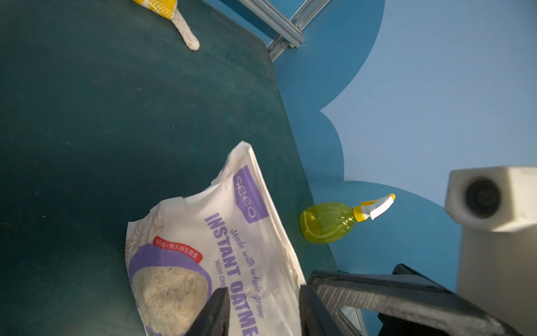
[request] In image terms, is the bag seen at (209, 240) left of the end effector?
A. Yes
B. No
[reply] A
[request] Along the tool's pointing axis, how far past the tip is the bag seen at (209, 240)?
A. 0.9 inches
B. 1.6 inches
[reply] B
